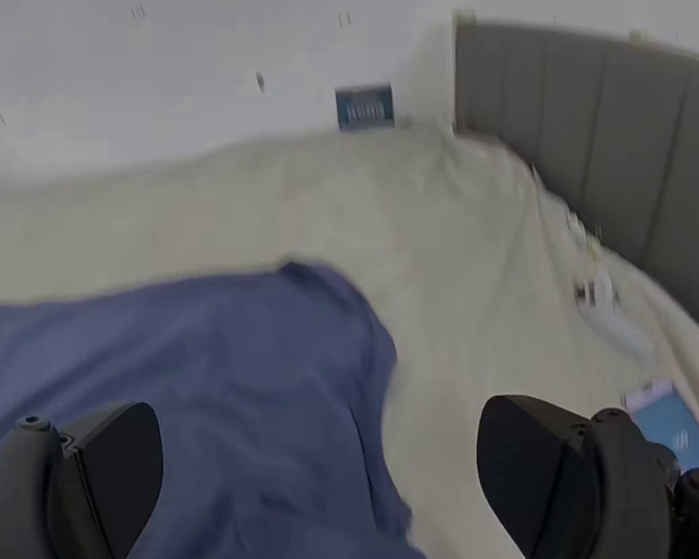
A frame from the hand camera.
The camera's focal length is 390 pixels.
Roughly how far is the spot at pixel (365, 548) from the spot at pixel (75, 233) in the actual scene?
[A] 31.6 inches
[B] 57.4 inches
A

The spot at pixel (389, 335) — depth?
[A] 17.0 inches
[B] 31.1 inches
A

distance the spot at pixel (501, 429) and the spot at pixel (186, 478)
[A] 6.1 inches
[B] 12.2 inches
B

Tell me the distance from the viewpoint to the spot at pixel (78, 258).
[A] 10.4 inches
[B] 15.8 inches
[C] 23.9 inches
[D] 36.2 inches
C

I need to know which is nearer the camera, the spot at pixel (319, 118) or the spot at pixel (365, 548).
[A] the spot at pixel (319, 118)
[B] the spot at pixel (365, 548)
B

